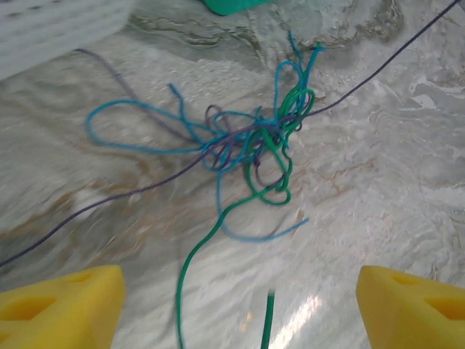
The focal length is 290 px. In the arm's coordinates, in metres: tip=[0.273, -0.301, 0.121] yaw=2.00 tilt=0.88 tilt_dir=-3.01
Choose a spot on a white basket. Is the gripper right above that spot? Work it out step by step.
White basket: pixel (39, 29)
Going straight down, the gripper lands at: (186, 286)
Error right in the image ≈ -0.100 m
Error up in the image ≈ 0.129 m
Image right, in the arm's axes = (cos(yaw), sin(yaw)) = (cos(2.00), sin(2.00)) = (-0.416, 0.909)
Image up, in the arm's axes = (-sin(yaw), cos(yaw)) = (-0.909, -0.416)
Move = error right · image right + error up · image up = -0.100 · (-0.416, 0.909) + 0.129 · (-0.909, -0.416) = (-0.076, -0.145) m
Goal = tip + move = (0.273, -0.301) + (-0.076, -0.145) = (0.197, -0.446) m
Distance to move = √((-0.076)² + (-0.145)²) = 0.164 m
Lined up (within 0.02 m)? 0.164 ≥ 0.02, so no
